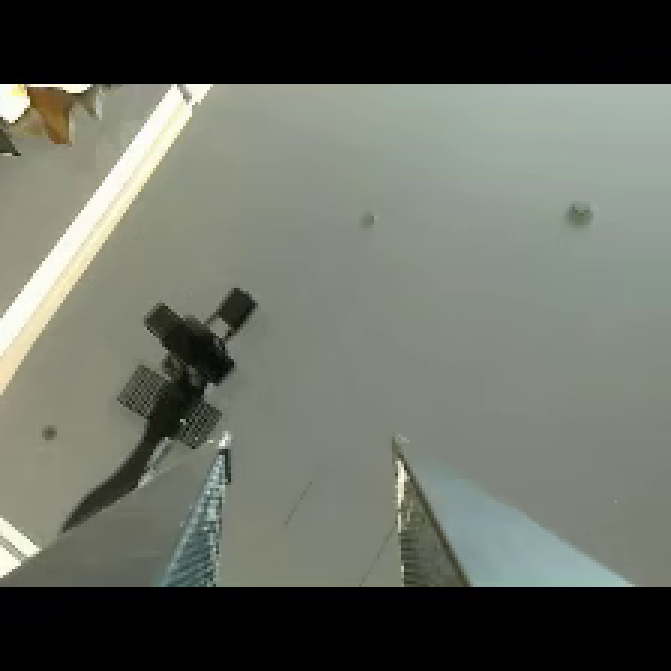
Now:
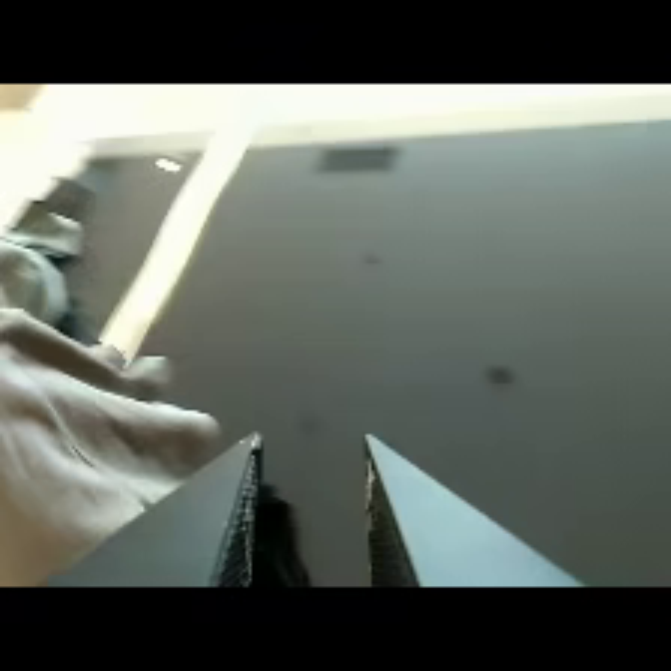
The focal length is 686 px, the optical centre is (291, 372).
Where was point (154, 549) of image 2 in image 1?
on the gripper
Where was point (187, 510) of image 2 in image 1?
on the gripper
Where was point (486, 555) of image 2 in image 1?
on the gripper
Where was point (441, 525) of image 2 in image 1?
on the gripper
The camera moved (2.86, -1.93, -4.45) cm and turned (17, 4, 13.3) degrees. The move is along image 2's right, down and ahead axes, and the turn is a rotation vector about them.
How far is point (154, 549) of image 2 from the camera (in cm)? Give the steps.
Match in image 1: it moves with the camera, so can't triangulate
Estimated depth: about 11.0 cm
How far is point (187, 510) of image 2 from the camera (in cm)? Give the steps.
Match in image 1: it moves with the camera, so can't triangulate
Estimated depth: about 12.5 cm
